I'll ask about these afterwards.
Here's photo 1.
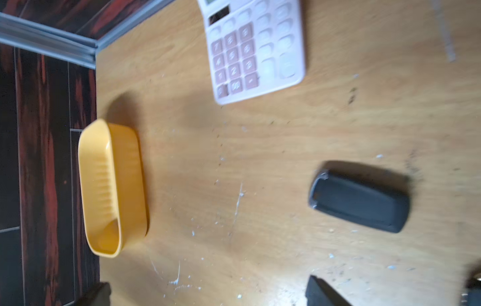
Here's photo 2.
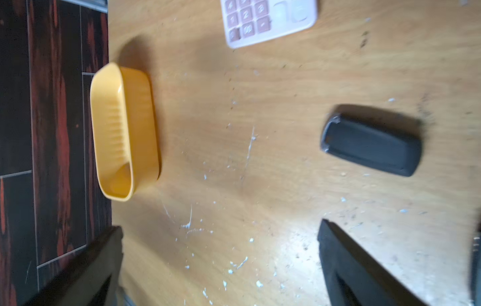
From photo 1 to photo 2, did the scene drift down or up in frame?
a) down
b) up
b
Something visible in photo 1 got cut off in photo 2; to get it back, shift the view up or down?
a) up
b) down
a
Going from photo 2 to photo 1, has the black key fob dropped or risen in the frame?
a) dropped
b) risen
a
